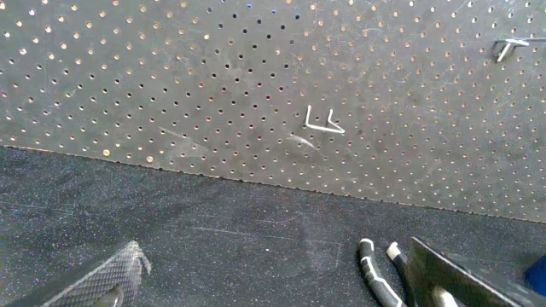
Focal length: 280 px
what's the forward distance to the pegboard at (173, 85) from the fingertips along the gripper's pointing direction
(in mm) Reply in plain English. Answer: 236 millimeters ahead.
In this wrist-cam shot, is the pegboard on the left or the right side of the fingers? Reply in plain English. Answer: Left, no doubt.
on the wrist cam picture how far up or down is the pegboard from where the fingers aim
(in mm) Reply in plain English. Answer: It's 4 millimeters up.
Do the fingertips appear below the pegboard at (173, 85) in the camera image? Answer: Yes.
